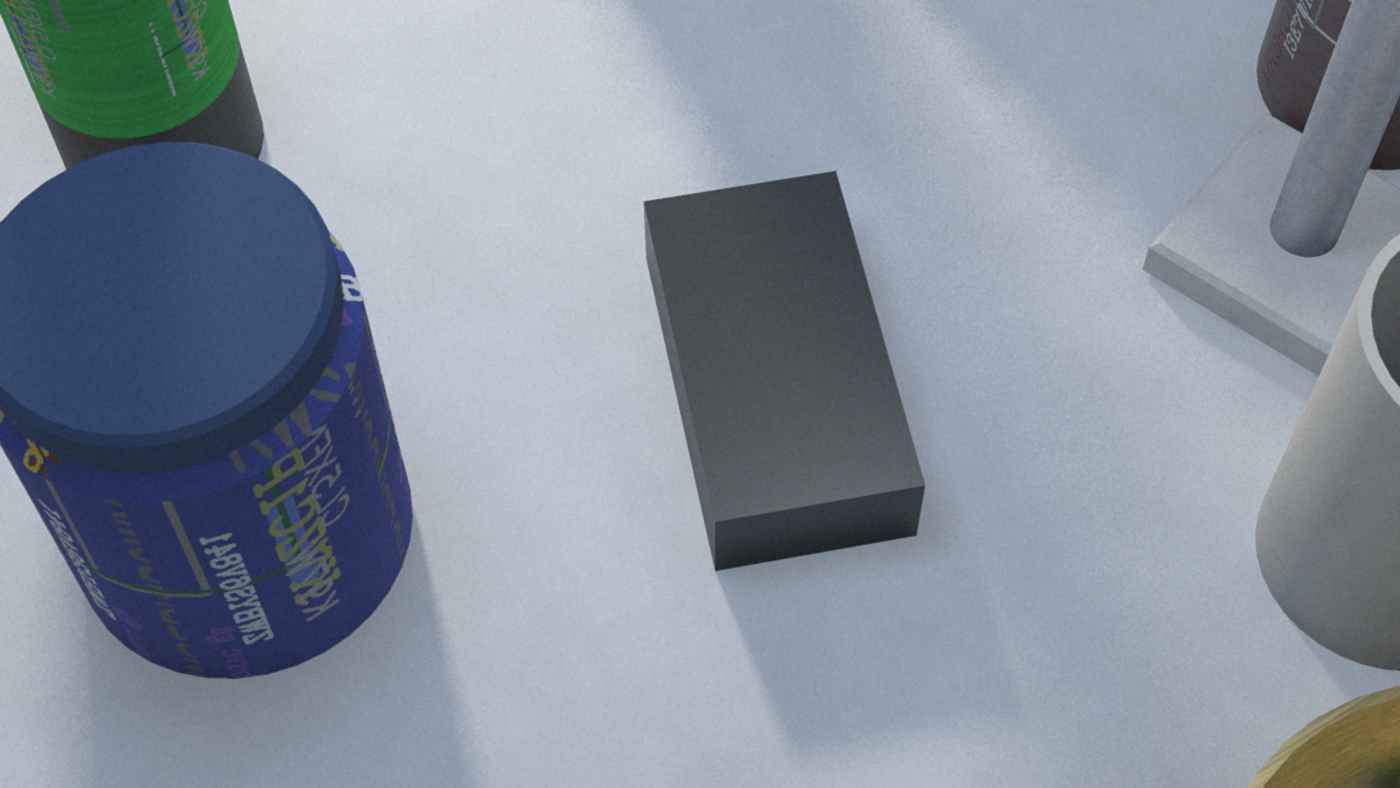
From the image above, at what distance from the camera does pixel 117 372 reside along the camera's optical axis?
46.5cm

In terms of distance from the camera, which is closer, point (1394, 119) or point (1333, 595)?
point (1333, 595)

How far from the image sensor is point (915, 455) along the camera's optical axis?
1.836ft

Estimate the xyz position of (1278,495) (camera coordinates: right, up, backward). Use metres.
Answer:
(0.149, -0.026, -0.554)

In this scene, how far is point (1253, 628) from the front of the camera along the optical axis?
1.851 ft

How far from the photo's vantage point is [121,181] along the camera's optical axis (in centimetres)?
49.2

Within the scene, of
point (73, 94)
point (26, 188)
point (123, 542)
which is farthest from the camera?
point (26, 188)

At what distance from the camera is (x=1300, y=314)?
1.961 ft

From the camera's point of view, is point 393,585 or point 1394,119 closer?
point 393,585

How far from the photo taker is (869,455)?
22.03 inches

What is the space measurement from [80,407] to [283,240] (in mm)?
59

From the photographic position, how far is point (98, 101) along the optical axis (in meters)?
0.59

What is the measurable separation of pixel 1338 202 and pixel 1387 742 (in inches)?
5.93

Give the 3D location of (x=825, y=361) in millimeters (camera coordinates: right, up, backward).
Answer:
(34, 9, -575)

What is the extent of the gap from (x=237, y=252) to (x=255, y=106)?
0.556 feet

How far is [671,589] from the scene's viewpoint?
0.57m

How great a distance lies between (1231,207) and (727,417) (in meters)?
0.17
